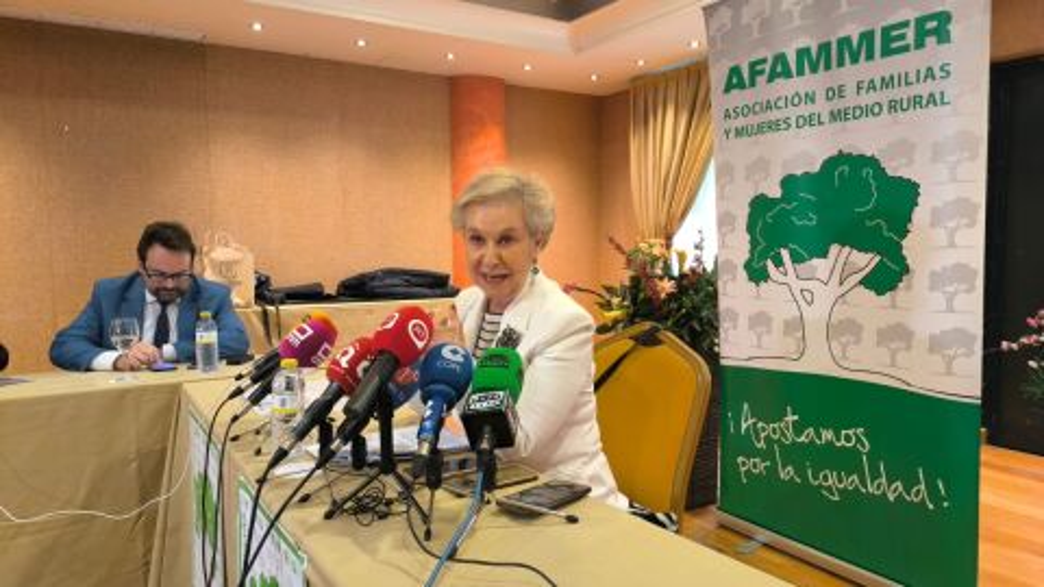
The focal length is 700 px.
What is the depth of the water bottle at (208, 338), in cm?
222.1
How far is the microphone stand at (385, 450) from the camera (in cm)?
104.0
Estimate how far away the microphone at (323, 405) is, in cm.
102.9
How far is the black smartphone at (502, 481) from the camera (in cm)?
111.9
